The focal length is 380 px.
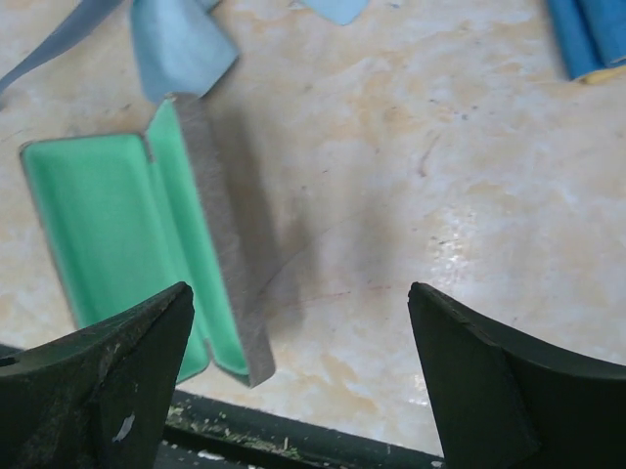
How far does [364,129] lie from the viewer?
0.767 feet

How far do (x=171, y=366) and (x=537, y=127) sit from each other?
0.747ft

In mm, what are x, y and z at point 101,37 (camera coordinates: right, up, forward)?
(-139, 131, 248)

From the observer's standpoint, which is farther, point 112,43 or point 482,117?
point 112,43

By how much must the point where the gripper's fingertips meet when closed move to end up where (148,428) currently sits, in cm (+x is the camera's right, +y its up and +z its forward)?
(-4.3, -3.4, -4.2)

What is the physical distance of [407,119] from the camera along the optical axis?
9.05 inches

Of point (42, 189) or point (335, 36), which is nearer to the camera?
point (42, 189)

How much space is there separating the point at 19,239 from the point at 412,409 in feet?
0.984

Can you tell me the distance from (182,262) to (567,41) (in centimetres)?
25.3

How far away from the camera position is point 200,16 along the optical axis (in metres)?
0.221

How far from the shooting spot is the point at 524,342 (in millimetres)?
88

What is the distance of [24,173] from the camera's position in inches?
8.04

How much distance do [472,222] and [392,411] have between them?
0.134 metres

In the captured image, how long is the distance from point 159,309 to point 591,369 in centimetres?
10.8

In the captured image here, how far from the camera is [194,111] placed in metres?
0.193

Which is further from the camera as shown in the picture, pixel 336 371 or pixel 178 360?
pixel 336 371

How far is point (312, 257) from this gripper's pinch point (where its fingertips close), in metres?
0.098

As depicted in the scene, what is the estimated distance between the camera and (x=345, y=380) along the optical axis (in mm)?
253

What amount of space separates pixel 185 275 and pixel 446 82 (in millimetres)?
199

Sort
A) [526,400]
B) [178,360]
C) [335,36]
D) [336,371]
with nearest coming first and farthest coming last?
[526,400] → [178,360] → [335,36] → [336,371]

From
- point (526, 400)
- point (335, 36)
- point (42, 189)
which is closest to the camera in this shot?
point (526, 400)

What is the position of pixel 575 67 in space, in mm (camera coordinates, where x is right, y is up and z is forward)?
(141, 91, 203)

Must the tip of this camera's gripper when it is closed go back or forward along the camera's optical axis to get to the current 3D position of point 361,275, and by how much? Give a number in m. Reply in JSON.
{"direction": "forward", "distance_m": 0.095}

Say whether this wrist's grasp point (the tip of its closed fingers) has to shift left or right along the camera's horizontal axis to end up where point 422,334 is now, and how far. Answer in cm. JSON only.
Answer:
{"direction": "right", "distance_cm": 4.2}

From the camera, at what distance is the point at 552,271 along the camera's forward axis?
0.750ft

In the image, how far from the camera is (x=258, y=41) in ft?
0.774

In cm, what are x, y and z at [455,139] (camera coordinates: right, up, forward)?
(8.5, 5.9, 22.8)
